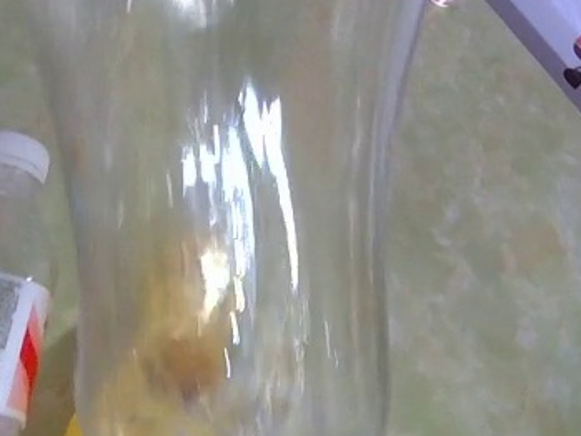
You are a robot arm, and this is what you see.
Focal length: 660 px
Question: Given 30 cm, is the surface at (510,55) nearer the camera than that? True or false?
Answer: false

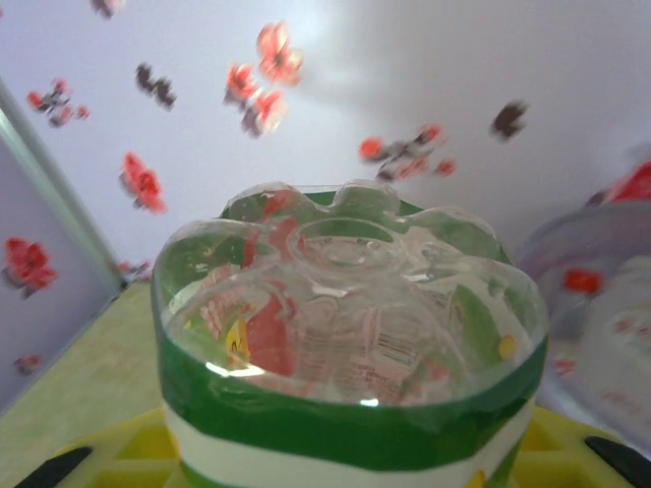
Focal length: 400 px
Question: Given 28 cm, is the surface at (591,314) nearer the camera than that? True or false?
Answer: false

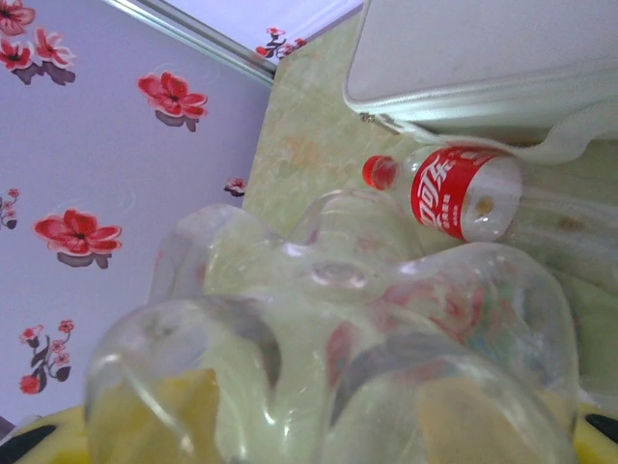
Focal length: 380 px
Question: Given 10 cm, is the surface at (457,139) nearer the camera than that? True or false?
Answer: false

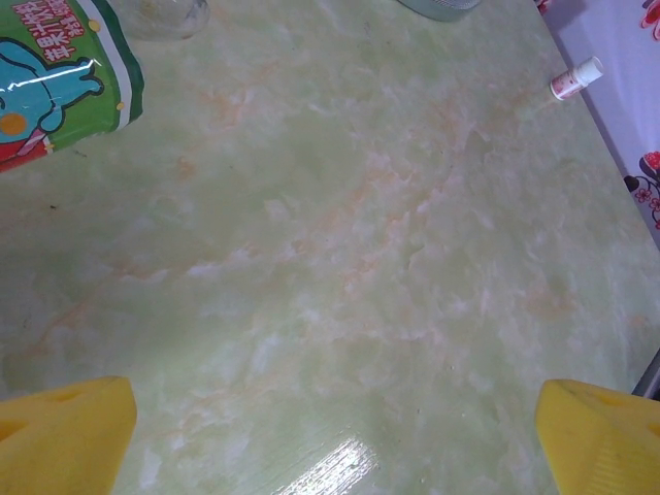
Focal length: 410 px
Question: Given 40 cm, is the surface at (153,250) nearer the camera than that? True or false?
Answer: true

